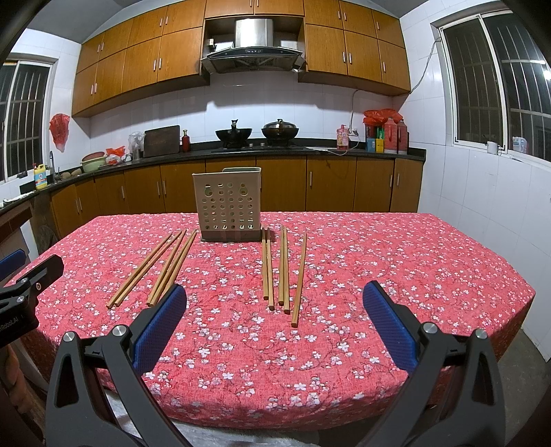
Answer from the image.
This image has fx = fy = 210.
Of the two, pixel (107, 196) and pixel (197, 133), the one nearest the camera is pixel (107, 196).
Out of pixel (430, 91) and pixel (122, 157), closest to the camera is pixel (430, 91).
Pixel (150, 144) is at a depth of one hundred eighty-two centimetres.
Along the camera's viewing axis, pixel (277, 82) is one hundred seventy-nine centimetres out.
The camera is separated from pixel (237, 115) by one hundred eighty-eight centimetres.
Pixel (237, 115) and pixel (107, 196) are one hundred forty-six centimetres apart.
